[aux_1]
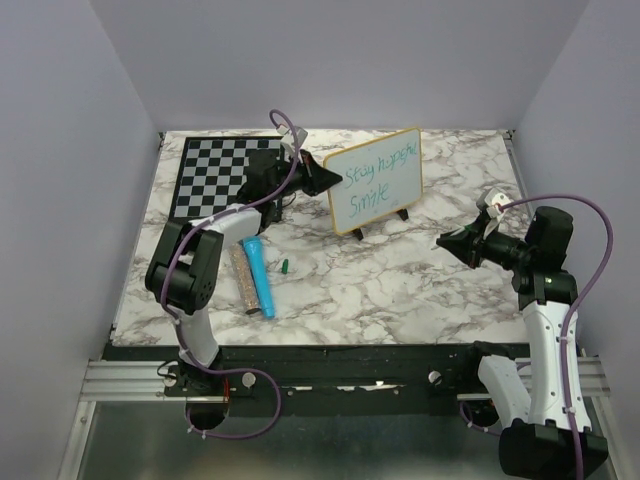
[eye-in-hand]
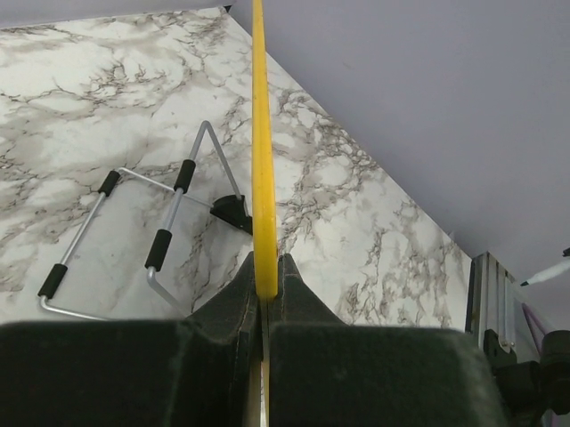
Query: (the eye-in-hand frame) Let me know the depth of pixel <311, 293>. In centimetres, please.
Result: 9.8
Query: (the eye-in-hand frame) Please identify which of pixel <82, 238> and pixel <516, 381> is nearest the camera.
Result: pixel <82, 238>
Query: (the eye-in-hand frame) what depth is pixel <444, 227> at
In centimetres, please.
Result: 75.7
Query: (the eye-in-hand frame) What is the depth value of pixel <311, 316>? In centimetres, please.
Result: 7.9
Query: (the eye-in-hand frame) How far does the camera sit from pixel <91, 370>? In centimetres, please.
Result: 3.0
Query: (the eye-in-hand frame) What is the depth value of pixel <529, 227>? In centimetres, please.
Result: 68.0
